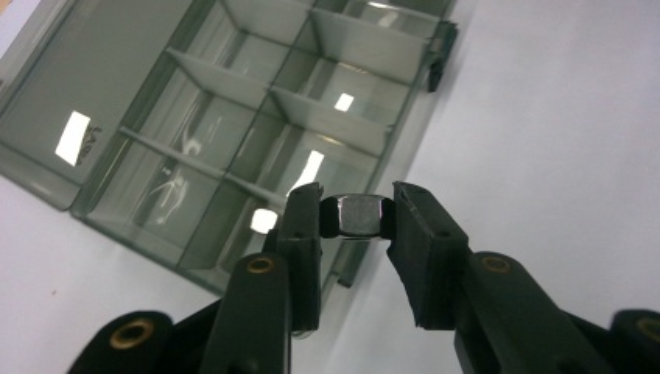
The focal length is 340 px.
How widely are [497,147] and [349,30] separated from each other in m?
0.102

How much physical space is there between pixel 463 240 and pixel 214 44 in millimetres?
214

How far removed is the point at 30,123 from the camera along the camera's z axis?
0.225 meters

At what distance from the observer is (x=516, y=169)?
0.183 metres

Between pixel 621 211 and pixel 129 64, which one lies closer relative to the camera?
pixel 621 211

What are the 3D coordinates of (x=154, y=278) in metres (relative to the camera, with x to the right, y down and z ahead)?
(-0.101, 0.052, 0.193)

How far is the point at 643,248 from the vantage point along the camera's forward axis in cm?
16.7

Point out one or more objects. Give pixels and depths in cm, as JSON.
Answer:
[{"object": "small metal nut", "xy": [357, 215], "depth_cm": 8.5}]

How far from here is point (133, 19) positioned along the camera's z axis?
0.236 m

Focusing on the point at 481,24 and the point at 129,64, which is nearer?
the point at 481,24

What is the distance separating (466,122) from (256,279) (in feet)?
0.546

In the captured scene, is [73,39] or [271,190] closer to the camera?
[271,190]

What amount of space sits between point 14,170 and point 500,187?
298 millimetres

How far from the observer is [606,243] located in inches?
6.66

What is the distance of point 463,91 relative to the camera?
19.6cm

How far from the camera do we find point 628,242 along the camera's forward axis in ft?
0.552

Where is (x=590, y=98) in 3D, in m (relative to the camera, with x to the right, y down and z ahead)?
(0.145, -0.049, 0.186)

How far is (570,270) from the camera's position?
0.169 m
